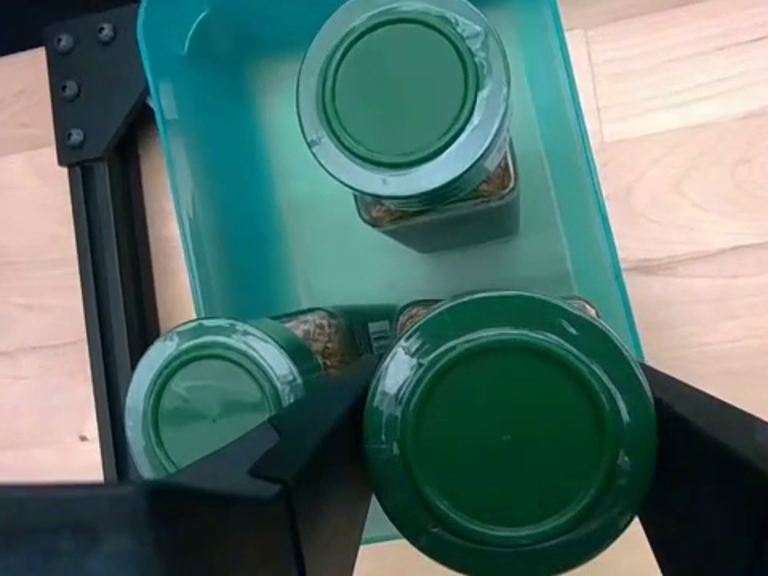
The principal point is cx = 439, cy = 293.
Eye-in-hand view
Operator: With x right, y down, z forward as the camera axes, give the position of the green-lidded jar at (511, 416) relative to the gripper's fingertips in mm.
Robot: (1, -1, -33)
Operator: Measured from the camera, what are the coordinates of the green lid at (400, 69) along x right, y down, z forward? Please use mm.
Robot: (-8, -44, 102)
